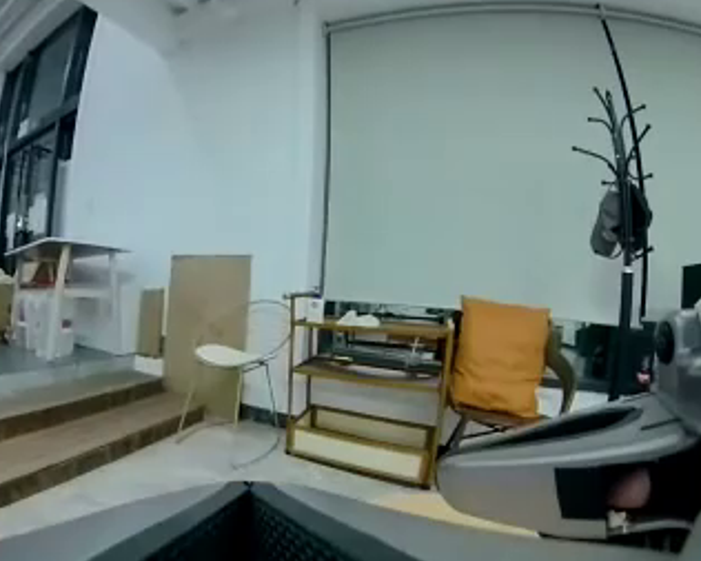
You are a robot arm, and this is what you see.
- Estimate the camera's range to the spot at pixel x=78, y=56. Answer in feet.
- Looks like 9.5ft.
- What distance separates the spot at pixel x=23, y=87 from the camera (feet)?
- The camera is 10.3ft from the spot at pixel x=23, y=87.
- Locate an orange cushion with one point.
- x=500, y=360
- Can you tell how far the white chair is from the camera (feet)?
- I'd say 4.8ft.
